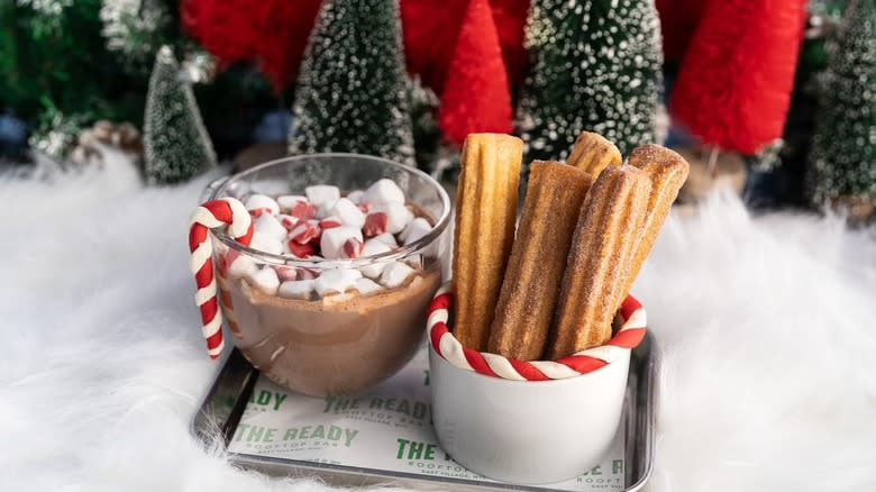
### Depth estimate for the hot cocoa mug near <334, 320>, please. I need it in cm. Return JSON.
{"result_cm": 61}

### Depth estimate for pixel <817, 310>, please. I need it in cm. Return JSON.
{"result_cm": 71}

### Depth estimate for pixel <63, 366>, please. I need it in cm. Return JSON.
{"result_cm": 67}

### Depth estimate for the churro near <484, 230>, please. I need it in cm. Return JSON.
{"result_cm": 61}

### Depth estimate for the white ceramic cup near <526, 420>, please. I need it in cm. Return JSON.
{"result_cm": 59}

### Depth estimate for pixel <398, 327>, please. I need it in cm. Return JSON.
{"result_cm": 63}

